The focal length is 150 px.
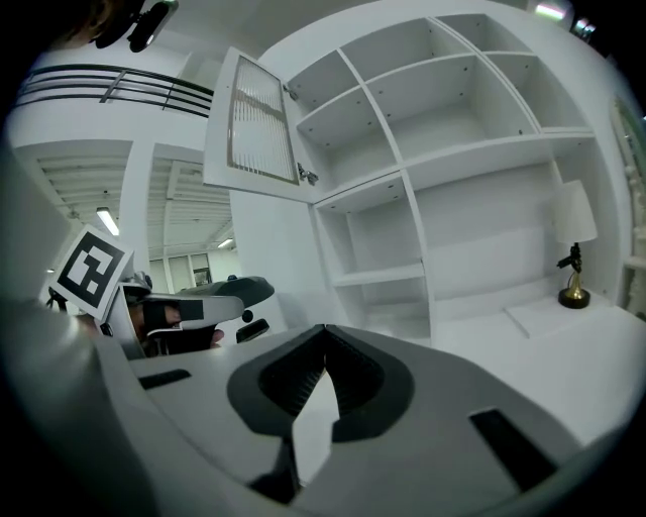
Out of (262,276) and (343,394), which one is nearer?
(343,394)

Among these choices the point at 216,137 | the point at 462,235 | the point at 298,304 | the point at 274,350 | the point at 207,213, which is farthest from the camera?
the point at 207,213

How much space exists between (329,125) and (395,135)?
27.3 centimetres

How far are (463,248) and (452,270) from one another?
90mm

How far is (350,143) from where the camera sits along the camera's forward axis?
614 mm

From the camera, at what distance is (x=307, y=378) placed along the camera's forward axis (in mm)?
84

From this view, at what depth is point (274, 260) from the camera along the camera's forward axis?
104.9cm

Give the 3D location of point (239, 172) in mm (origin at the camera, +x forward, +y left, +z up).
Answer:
(270, 177, 169)

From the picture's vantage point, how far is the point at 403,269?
0.40 m

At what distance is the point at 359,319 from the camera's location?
1.889ft

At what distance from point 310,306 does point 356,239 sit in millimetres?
502

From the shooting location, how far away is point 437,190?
48.0 centimetres

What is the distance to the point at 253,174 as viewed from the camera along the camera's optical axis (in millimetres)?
299

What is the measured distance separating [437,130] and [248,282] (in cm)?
103.3

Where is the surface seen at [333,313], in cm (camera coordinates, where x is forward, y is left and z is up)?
(47.0, -2.6, -19.0)

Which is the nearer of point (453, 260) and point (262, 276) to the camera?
point (453, 260)

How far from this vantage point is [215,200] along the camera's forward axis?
8.664ft

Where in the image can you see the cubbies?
(425,152)
